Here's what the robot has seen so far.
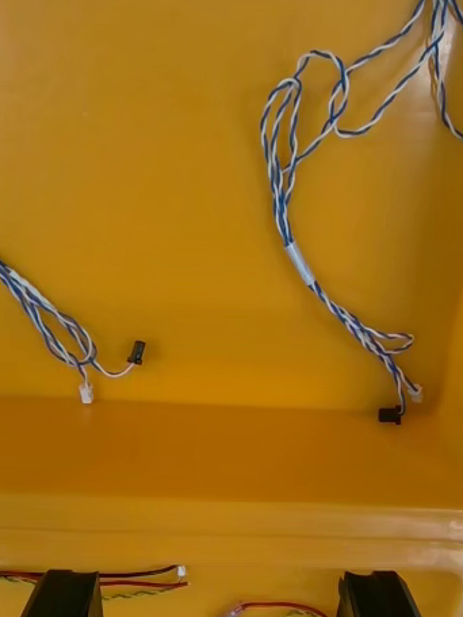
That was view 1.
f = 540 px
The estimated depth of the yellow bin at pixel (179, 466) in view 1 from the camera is 20.8 cm.
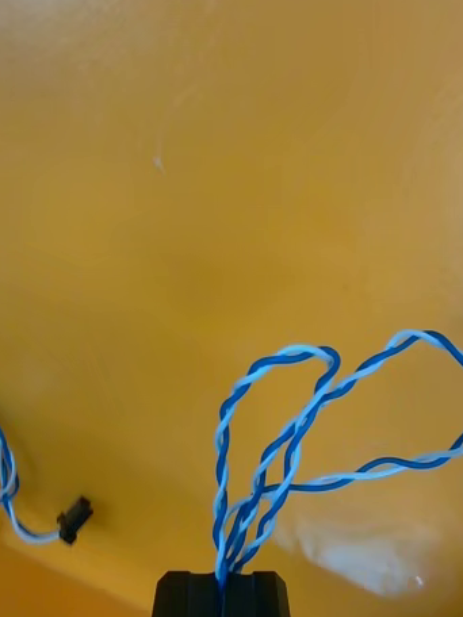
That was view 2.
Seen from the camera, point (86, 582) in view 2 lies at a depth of 16.0 cm.
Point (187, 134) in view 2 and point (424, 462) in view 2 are 10.2 cm apart.
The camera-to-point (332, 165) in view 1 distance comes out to 21.9 cm.
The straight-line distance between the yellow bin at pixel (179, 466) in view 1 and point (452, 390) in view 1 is 13.0 cm.
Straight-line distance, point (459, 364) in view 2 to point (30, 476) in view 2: 12.0 cm.
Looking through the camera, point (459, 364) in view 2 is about 13.2 cm away.
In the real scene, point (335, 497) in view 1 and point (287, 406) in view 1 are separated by 6.0 cm, point to point.
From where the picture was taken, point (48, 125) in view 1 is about 20.7 cm away.
